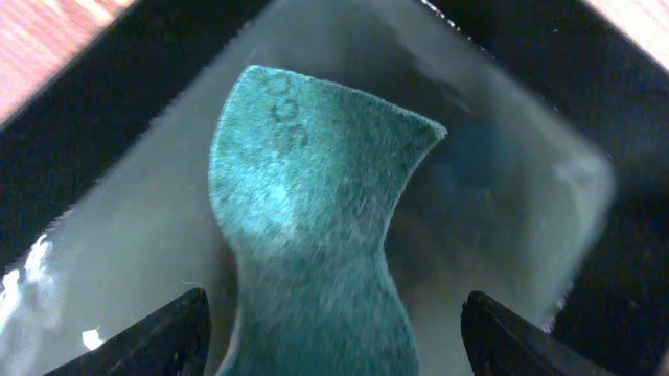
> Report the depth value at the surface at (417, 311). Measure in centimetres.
~13.1 cm.
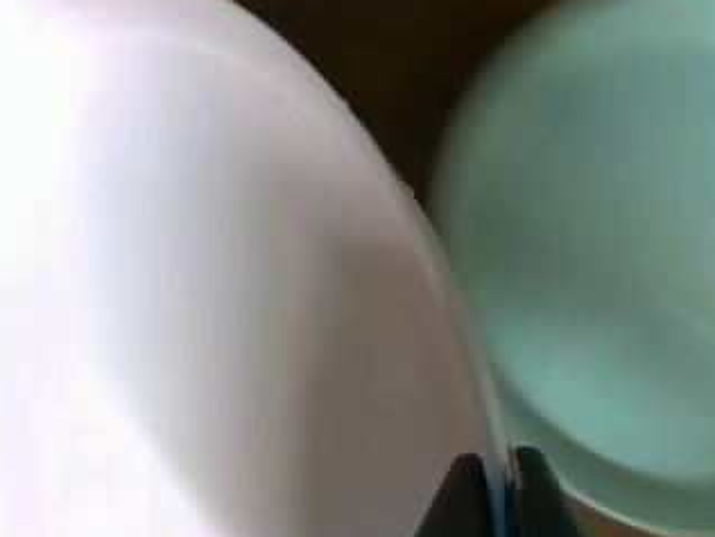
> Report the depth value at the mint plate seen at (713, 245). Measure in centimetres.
~24.3 cm.
